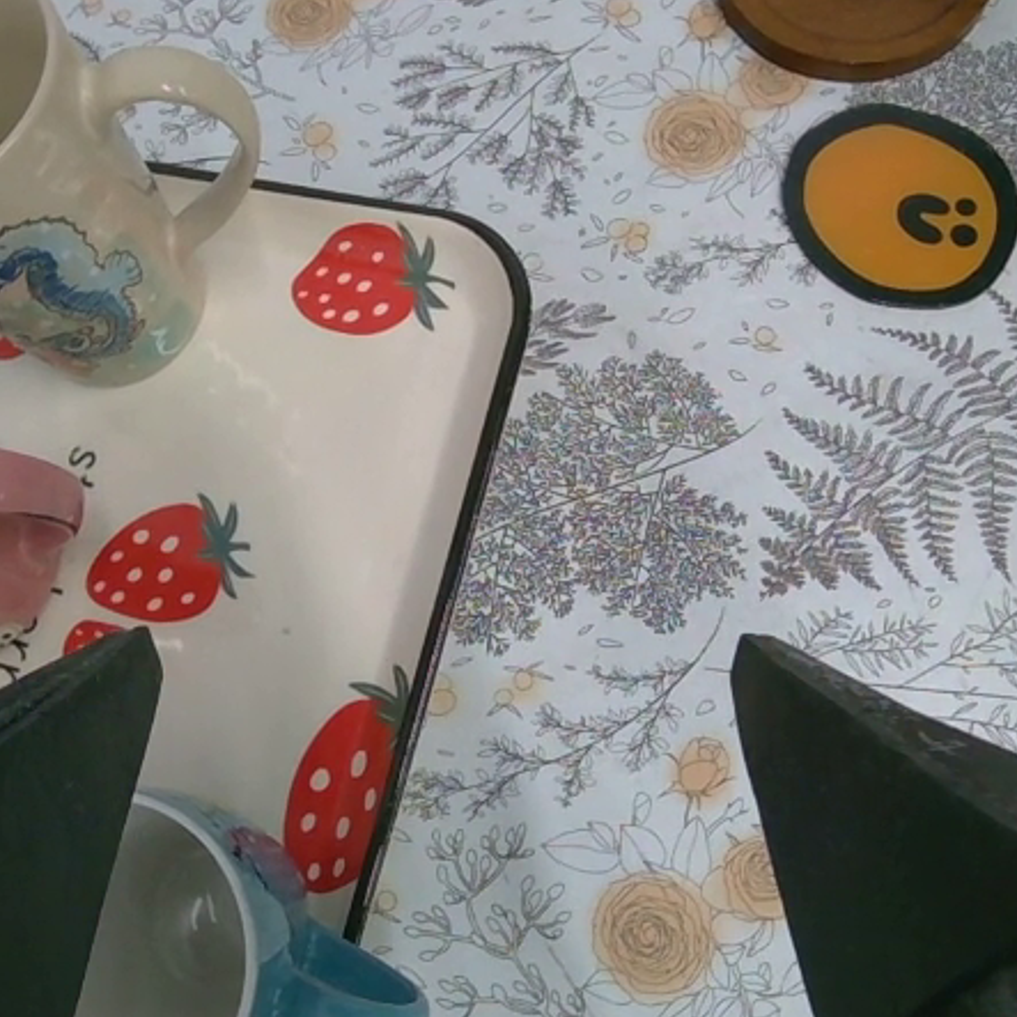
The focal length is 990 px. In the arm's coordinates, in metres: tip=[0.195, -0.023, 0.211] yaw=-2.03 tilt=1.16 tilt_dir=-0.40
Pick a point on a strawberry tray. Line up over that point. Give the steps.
Strawberry tray: at (290, 457)
Going straight down, the gripper lands at: (528, 749)
Error right in the picture: about -0.088 m
Error up in the picture: about 0.110 m
Picture right, in the arm's axes = (cos(yaw), sin(yaw)) = (cos(-2.03), sin(-2.03)) = (-0.443, -0.896)
Picture up, in the arm's axes = (-sin(yaw), cos(yaw)) = (0.896, -0.443)
Move = error right * picture right + error up * picture up = -0.088 * (-0.443, -0.896) + 0.110 * (0.896, -0.443) = (0.138, 0.030) m
Target = tip + move = (0.195, -0.023) + (0.138, 0.030) = (0.333, 0.007) m
Distance to move = sqrt(0.138^2 + 0.030^2) = 0.141 m
Lined up to begin with (within 0.02 m)? 0.141 >= 0.02, so no
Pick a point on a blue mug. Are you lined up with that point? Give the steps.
Blue mug: at (216, 969)
Going straight down, the gripper lands at: (528, 749)
Error right in the picture: about -0.104 m
Error up in the picture: about -0.072 m
Picture right, in the arm's axes = (cos(yaw), sin(yaw)) = (cos(-2.03), sin(-2.03)) = (-0.443, -0.896)
Picture up, in the arm's axes = (-sin(yaw), cos(yaw)) = (0.896, -0.443)
Move = error right * picture right + error up * picture up = -0.104 * (-0.443, -0.896) + (-0.072) * (0.896, -0.443) = (-0.018, 0.125) m
Target = tip + move = (0.195, -0.023) + (-0.018, 0.125) = (0.177, 0.102) m
Distance to move = sqrt((-0.018)^2 + 0.125^2) = 0.126 m
Lined up (within 0.02 m)? 0.126 >= 0.02, so no
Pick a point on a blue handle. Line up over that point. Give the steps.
Blue handle: at (352, 1008)
Going straight down, the gripper lands at: (528, 749)
Error right in the picture: about -0.039 m
Error up in the picture: about -0.070 m
Picture right, in the arm's axes = (cos(yaw), sin(yaw)) = (cos(-2.03), sin(-2.03)) = (-0.443, -0.896)
Picture up, in the arm's axes = (-sin(yaw), cos(yaw)) = (0.896, -0.443)
Move = error right * picture right + error up * picture up = -0.039 * (-0.443, -0.896) + (-0.070) * (0.896, -0.443) = (-0.045, 0.066) m
Target = tip + move = (0.195, -0.023) + (-0.045, 0.066) = (0.150, 0.043) m
Distance to move = sqrt((-0.045)^2 + 0.066^2) = 0.080 m
Lined up to begin with (within 0.02 m)? 0.080 >= 0.02, so no
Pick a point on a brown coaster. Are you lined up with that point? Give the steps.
Brown coaster: at (852, 26)
Going straight down, the gripper lands at: (528, 749)
Error right in the picture: about 0.137 m
Error up in the picture: about 0.280 m
Picture right, in the arm's axes = (cos(yaw), sin(yaw)) = (cos(-2.03), sin(-2.03)) = (-0.443, -0.896)
Picture up, in the arm's axes = (-sin(yaw), cos(yaw)) = (0.896, -0.443)
Move = error right * picture right + error up * picture up = 0.137 * (-0.443, -0.896) + 0.280 * (0.896, -0.443) = (0.190, -0.247) m
Target = tip + move = (0.195, -0.023) + (0.190, -0.247) = (0.385, -0.270) m
Distance to move = sqrt(0.190^2 + (-0.247)^2) = 0.312 m
Lined up (within 0.02 m)? 0.312 >= 0.02, so no
